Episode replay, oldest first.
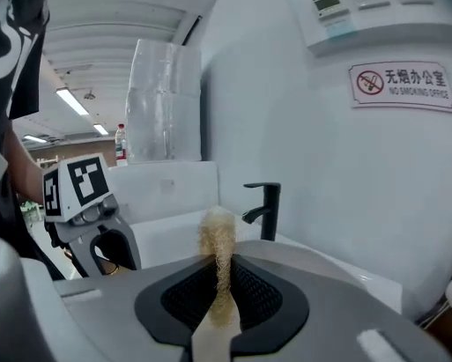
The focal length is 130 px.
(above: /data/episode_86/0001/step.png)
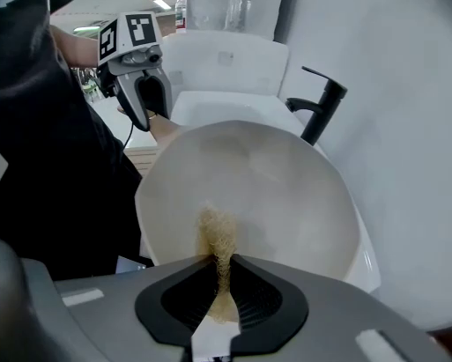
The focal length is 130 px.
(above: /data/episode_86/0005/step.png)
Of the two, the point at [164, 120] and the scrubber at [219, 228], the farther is the point at [164, 120].
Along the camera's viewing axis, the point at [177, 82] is 47.5 cm out.
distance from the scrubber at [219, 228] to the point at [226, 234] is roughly 0.8 cm
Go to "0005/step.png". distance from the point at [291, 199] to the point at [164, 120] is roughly 28.0 cm
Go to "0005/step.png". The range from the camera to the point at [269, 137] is 27.0 cm.
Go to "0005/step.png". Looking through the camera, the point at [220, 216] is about 11.6 cm away.
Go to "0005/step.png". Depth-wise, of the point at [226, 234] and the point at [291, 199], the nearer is the point at [226, 234].
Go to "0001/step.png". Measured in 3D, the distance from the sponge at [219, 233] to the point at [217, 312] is 7.9 cm.
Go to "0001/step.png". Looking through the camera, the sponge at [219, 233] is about 10.3 cm away.
